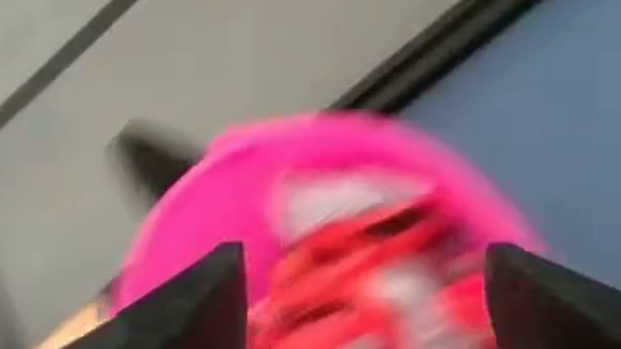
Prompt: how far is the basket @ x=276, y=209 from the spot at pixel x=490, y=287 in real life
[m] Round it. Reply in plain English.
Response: I'd say 0.12 m.

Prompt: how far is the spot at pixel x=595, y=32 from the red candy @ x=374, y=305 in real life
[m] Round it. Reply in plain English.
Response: I'd say 0.18 m.

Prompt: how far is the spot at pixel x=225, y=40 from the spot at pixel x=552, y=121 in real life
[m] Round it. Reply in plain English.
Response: I'd say 1.26 m.

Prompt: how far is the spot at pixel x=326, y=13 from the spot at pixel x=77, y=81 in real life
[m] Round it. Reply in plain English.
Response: I'd say 0.76 m.

